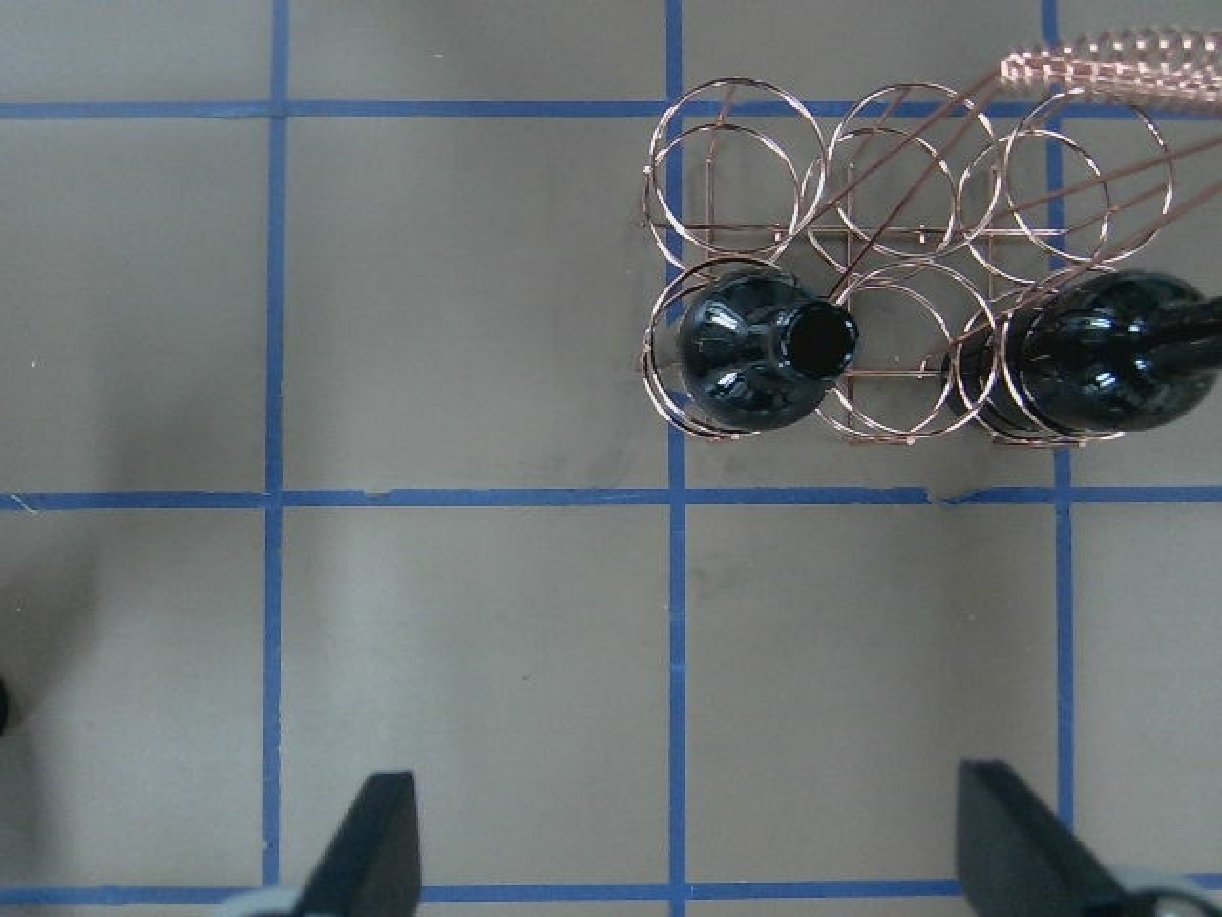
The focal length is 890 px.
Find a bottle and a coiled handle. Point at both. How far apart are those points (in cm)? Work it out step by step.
Bottle: pixel (1117, 354), depth ≈ 37.6 cm
Coiled handle: pixel (1152, 67), depth ≈ 22.4 cm
Difference across the image ≈ 9.5 cm
Depth difference = 37.6 - 22.4 = 15.2 cm
Straight-line distance = sqrt(difference across the image^2 + depth difference^2) = sqrt(9.5^2 + 15.2^2) = 17.9 cm
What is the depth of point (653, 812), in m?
0.54
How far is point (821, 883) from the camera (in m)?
0.54
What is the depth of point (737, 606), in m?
0.54
